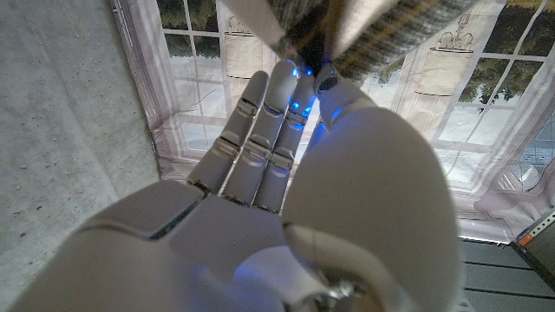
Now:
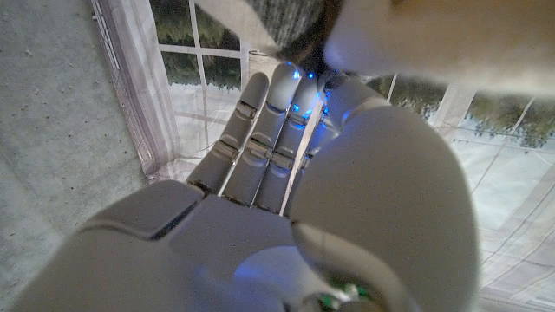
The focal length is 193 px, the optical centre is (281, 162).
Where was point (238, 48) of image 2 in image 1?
[217, 31]
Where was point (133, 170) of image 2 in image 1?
[140, 127]
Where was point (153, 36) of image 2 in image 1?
[159, 23]
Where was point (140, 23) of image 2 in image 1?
[149, 14]
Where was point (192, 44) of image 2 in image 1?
[186, 28]
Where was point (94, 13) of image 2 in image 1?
[115, 7]
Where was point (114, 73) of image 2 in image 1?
[129, 49]
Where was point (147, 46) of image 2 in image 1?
[154, 30]
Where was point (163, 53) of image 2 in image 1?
[166, 35]
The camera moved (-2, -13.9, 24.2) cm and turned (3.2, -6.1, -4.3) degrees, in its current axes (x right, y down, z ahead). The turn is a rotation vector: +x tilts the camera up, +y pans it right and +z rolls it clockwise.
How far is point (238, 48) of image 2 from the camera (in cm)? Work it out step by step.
Same point in image 1: (217, 31)
Lens distortion: small, but non-square pixels can throw off triangulation
Depth by eye ≈ 34.8 cm
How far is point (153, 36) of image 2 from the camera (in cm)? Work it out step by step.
Same point in image 1: (159, 23)
Lens distortion: small, but non-square pixels can throw off triangulation
Depth by eye ≈ 36.8 cm
